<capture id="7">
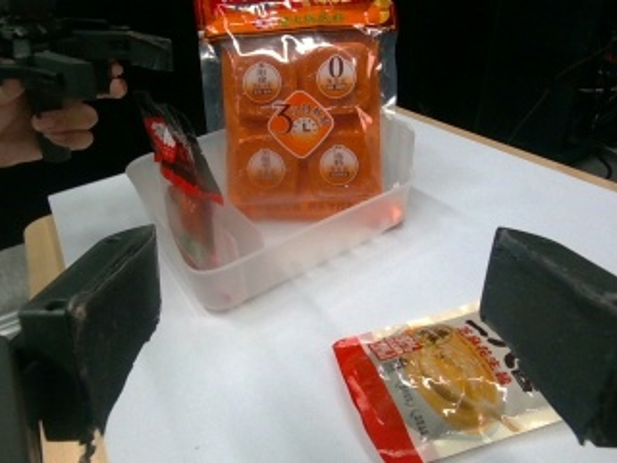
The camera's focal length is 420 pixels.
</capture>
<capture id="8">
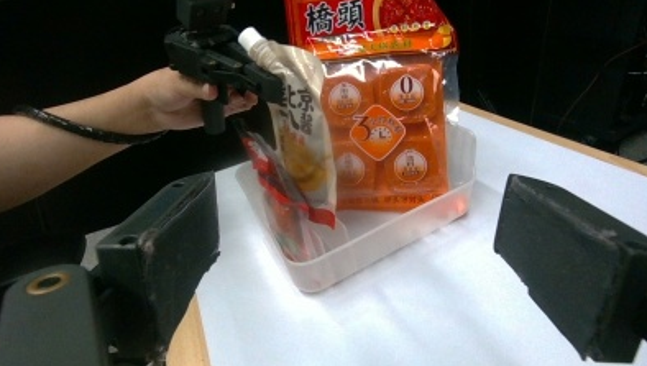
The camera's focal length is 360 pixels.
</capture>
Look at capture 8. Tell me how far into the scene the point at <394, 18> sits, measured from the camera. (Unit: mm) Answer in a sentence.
The point at <394, 18> lies at roughly 385 mm from the camera.
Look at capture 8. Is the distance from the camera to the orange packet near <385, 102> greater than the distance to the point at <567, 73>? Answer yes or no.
No.
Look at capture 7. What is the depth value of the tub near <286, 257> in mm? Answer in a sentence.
The distance from the camera to the tub near <286, 257> is 337 mm.
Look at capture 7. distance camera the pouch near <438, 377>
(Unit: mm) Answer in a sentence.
The distance between the camera and the pouch near <438, 377> comes out to 256 mm.
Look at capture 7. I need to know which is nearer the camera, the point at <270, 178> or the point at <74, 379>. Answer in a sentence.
In the depth comparison of the point at <270, 178> and the point at <74, 379>, the closer one is the point at <74, 379>.
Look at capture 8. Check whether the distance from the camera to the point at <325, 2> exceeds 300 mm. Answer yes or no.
Yes.
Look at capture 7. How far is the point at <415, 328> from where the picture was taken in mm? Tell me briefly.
The depth of the point at <415, 328> is 300 mm.
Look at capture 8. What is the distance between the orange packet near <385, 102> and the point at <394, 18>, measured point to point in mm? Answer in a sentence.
Between the orange packet near <385, 102> and the point at <394, 18>, the distance is 92 mm.
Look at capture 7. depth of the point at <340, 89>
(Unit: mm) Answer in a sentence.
From where the picture was taken, the point at <340, 89> is about 382 mm away.
